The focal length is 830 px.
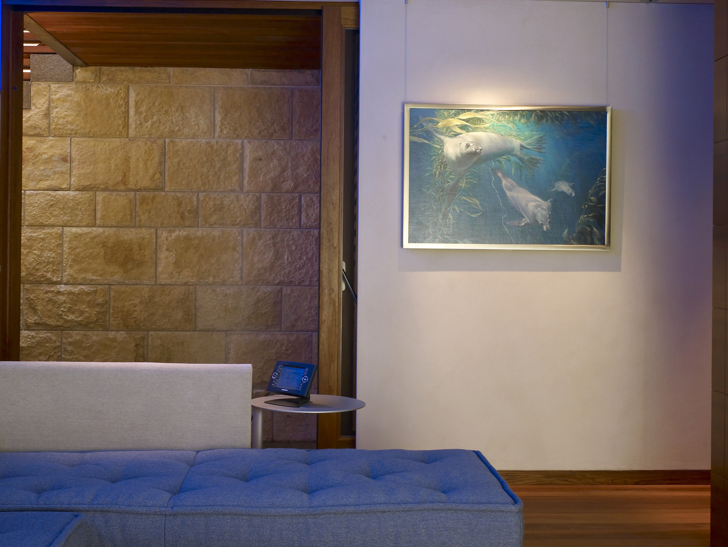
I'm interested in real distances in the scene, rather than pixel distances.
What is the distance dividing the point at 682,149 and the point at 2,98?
371cm

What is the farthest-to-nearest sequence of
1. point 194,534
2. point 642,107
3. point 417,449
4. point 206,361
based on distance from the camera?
point 206,361, point 642,107, point 417,449, point 194,534

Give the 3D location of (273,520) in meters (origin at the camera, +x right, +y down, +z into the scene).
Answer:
(-0.28, 0.75, 2.51)

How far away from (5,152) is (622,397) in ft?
11.8

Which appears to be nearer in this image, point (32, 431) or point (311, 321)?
point (32, 431)

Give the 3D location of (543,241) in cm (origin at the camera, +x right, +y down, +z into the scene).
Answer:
(97, -17, 454)

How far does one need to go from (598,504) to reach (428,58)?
2.51 m

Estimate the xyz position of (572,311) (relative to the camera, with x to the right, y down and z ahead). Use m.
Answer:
(1.14, 0.21, 4.59)

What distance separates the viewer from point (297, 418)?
5747mm

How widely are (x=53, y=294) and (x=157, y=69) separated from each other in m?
1.72

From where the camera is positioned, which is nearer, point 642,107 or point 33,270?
point 642,107

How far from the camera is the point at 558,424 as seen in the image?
4.59 meters

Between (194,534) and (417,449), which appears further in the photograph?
(417,449)

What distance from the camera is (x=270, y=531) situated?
8.19 feet

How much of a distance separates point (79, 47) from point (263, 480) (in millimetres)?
3623

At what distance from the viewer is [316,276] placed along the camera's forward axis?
5.83 metres

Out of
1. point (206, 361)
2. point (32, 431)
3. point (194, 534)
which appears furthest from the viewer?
point (206, 361)

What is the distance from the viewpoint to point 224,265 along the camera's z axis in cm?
574

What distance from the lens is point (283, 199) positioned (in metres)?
5.77

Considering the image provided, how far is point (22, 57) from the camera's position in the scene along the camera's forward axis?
4.59 meters

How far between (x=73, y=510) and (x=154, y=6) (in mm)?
2989

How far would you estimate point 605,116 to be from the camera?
4.57 meters

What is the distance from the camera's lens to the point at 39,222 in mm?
5701
